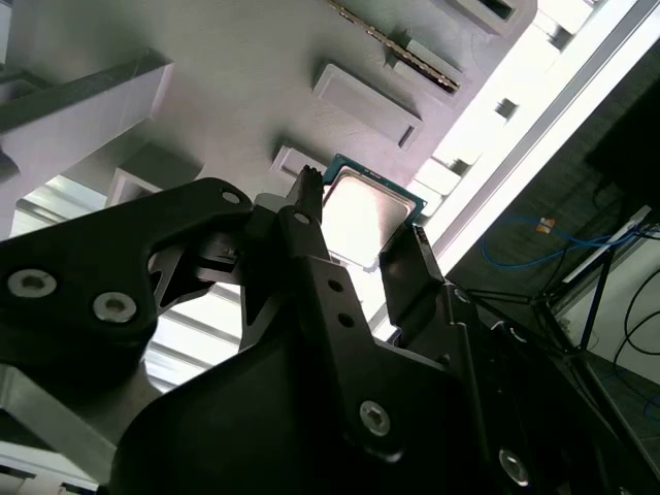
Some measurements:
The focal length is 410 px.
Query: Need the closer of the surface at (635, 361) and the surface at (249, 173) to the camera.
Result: the surface at (249, 173)
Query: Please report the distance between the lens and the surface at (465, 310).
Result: 0.112 metres
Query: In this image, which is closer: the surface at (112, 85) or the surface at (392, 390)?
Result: the surface at (392, 390)
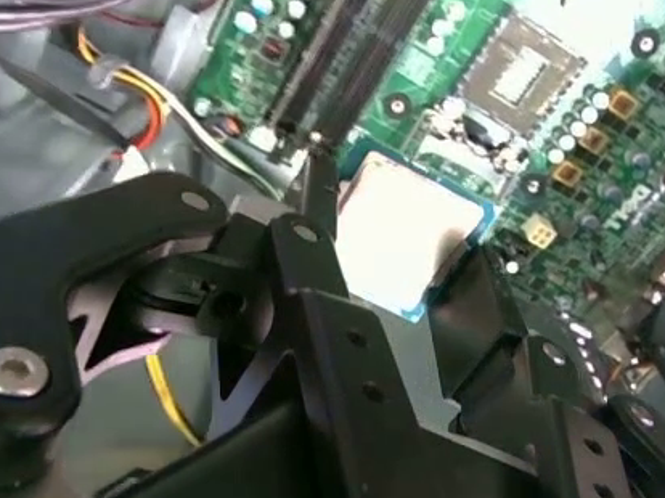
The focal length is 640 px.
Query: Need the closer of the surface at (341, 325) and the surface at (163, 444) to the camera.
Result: the surface at (341, 325)
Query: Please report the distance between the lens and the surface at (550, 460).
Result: 0.087 metres
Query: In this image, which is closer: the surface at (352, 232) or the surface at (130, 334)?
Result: the surface at (130, 334)
